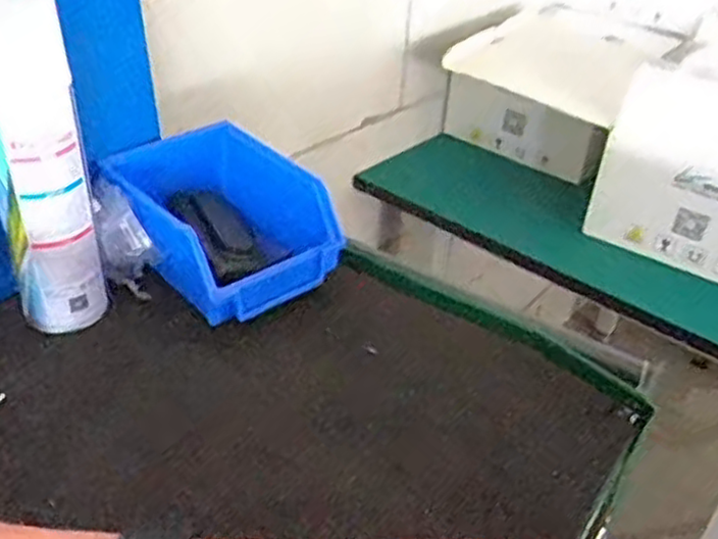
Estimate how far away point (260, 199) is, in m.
0.480
